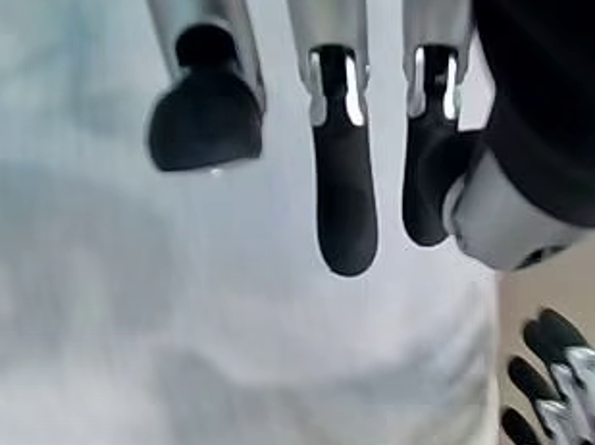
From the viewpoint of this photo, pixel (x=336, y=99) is 6 inches away.
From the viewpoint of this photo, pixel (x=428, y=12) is 5 inches away.
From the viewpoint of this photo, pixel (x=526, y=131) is 3 inches away.
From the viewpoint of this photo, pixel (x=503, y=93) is 3 inches away.
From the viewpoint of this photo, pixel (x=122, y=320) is 9 inches away.
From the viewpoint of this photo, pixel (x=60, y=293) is 9 inches away.
